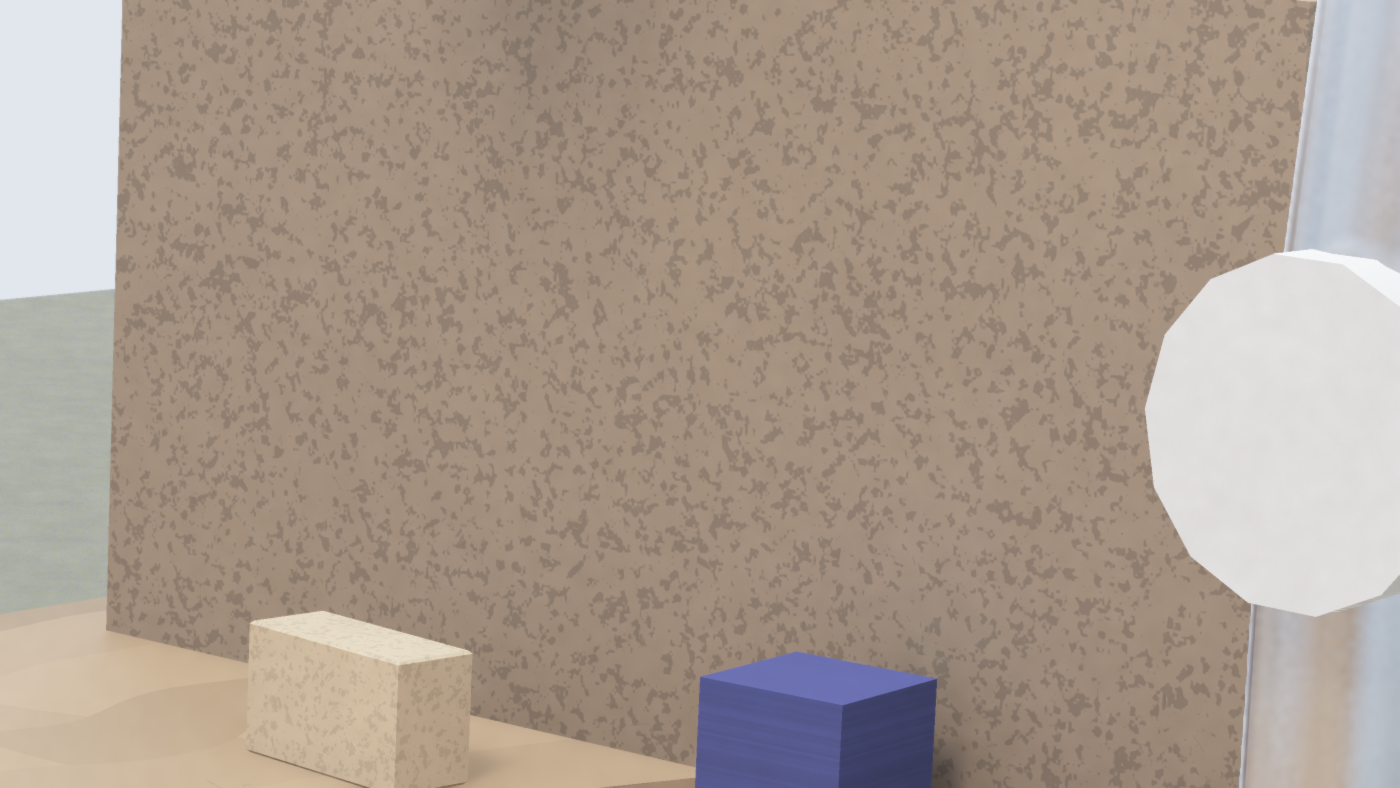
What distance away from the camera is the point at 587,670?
123.8 centimetres

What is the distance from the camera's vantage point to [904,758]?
3.718 ft

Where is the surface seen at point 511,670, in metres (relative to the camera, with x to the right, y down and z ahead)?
(-0.052, 0.077, 1.256)

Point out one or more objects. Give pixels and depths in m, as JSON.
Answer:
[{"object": "box", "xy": [358, 701], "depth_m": 1.178}]

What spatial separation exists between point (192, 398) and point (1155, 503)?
0.33 meters

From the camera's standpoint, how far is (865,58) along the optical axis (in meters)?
1.16

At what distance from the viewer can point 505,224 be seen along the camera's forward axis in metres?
1.24

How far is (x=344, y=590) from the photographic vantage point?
4.240 feet

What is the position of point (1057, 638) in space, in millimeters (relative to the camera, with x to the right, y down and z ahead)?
(90, 62, 1140)

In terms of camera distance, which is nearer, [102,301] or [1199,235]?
[1199,235]

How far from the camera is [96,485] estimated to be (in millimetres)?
5315

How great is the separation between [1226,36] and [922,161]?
0.316 ft

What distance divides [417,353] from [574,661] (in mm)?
99

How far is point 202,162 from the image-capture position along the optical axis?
131.1 cm

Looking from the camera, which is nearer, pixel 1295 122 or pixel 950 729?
pixel 1295 122

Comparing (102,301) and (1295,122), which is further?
(102,301)

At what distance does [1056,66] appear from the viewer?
112.4cm

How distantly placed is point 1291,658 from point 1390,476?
0.05m
